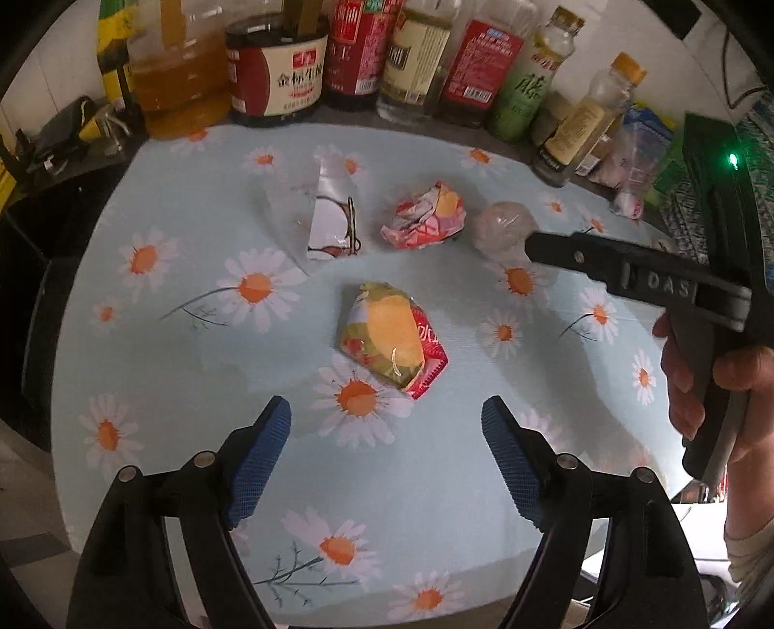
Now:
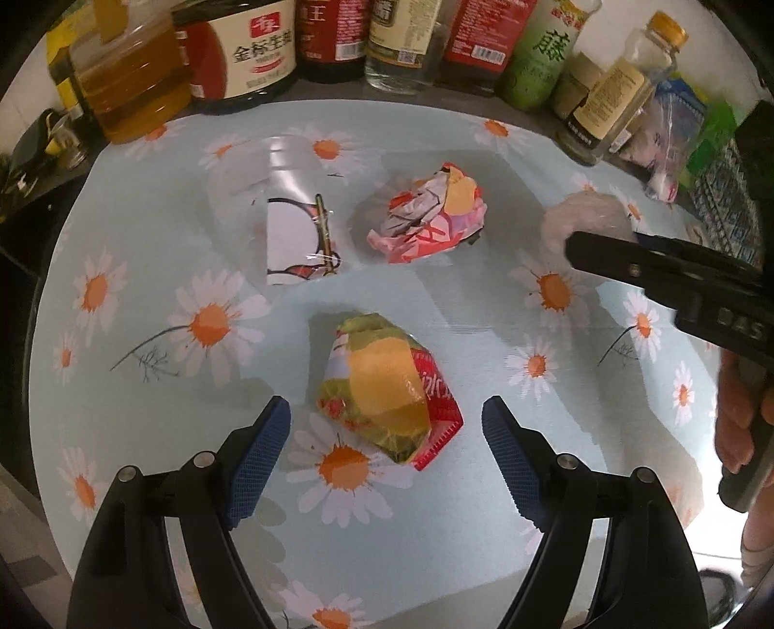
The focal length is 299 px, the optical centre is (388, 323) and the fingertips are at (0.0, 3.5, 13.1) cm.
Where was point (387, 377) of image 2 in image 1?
[394, 323]
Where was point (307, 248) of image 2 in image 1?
[338, 234]
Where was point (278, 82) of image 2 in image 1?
[307, 107]
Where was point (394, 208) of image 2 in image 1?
[400, 212]
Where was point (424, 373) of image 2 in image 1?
[420, 323]
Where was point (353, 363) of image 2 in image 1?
[371, 311]
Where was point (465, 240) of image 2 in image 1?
[450, 236]
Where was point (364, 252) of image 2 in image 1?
[376, 243]
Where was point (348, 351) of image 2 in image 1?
[367, 303]
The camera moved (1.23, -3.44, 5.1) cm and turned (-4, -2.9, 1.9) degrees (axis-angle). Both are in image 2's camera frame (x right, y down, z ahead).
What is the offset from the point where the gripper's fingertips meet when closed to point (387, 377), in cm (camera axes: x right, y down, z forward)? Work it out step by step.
Match in image 1: (394, 323)
Lens distortion: small
Without the rotation = (394, 323) rotated by (4, 2.9, -1.9) degrees = (409, 302)
Parallax in y = 302 - 377 = -75 px
Pixels from centre = 302 - 323 = -21 px
Depth = (focal length * move down - pixels from centre * move ahead) / parallax = (299 * (-3.44) - (-21) * 5.1) / (-75) = (-1028.56 - (-107.1)) / (-75) = -921.46 / (-75) = 12.3 cm
Right of the camera = (x - centre x) * depth / focal length = (387 - 388) * 12.3 / 299 = 0.0 cm
Down from the camera = (y - centre y) * depth / focal length = (377 - 323) * 12.3 / 299 = 2.2 cm
From the fingertips = (right, down, depth) - fingertips = (0.0, 2.2, 12.3) - (0.0, 3.5, 13.1) = (0.0, -1.3, -0.8) cm
If I closed now, would that point be between the fingertips? maybe
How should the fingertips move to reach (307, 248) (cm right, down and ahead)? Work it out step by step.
Match in image 1: (338, 234)
Lens distortion: small
Without the rotation = (338, 234) rotated by (4, 2.9, -1.9) degrees = (349, 213)
Parallax in x = 349 - 307 = 42 px
Pixels from centre = 349 - 388 = -39 px
Depth = (focal length * move right - pixels from centre * move ahead) / parallax = (299 * 1.23 - (-39) * 5.1) / 42 = (367.77 - (-198.9)) / 42 = 566.67 / 42 = 13.5 cm
Right of the camera ~ -3.8 cm
Down from the camera ~ -3.6 cm
From the fingertips = (right, down, depth) - fingertips = (-3.8, -3.6, 13.5) - (0.0, 3.5, 13.1) = (-3.8, -7.1, 0.4) cm
If I closed now, would that point be between the fingertips? no
